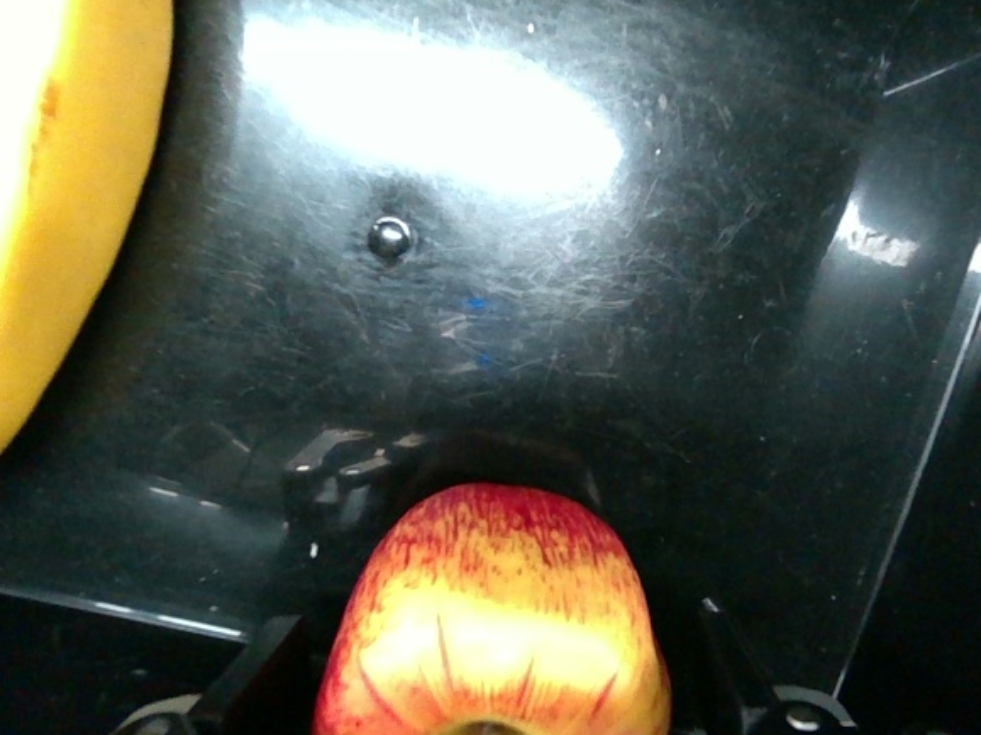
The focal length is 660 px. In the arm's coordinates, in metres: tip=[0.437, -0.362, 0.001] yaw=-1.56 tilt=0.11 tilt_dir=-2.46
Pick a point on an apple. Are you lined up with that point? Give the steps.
Apple: at (490, 627)
Spot straight below the gripper: (506, 616)
Offset right in the image: about -0.003 m
Offset up in the image: about 0.033 m
Image right, in the arm's axes = (cos(yaw), sin(yaw)) = (cos(-1.56), sin(-1.56)) = (0.011, -1.000)
Image up, in the arm's axes = (-sin(yaw), cos(yaw)) = (1.000, 0.011)
Move = offset right * image right + offset up * image up = -0.003 * (0.011, -1.000) + 0.033 * (1.000, 0.011) = (0.033, 0.003) m
New position = tip + move = (0.437, -0.362) + (0.033, 0.003) = (0.470, -0.359) m
Distance to move = sqrt(0.033^2 + 0.003^2) = 0.033 m
Lined up (within 0.02 m)? 0.033 >= 0.02, so no
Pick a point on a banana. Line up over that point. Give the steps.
Banana: at (66, 190)
Spot straight below the gripper: (506, 616)
Offset right in the image: about -0.079 m
Offset up in the image: about 0.105 m
Image right, in the arm's axes = (cos(yaw), sin(yaw)) = (cos(-1.56), sin(-1.56)) = (0.011, -1.000)
Image up, in the arm's axes = (-sin(yaw), cos(yaw)) = (1.000, 0.011)
Move = offset right * image right + offset up * image up = -0.079 * (0.011, -1.000) + 0.105 * (1.000, 0.011) = (0.104, 0.080) m
New position = tip + move = (0.437, -0.362) + (0.104, 0.080) = (0.541, -0.282) m
Distance to move = sqrt(0.104^2 + 0.080^2) = 0.131 m
Lined up before moving (within 0.02 m)? 0.131 >= 0.02, so no
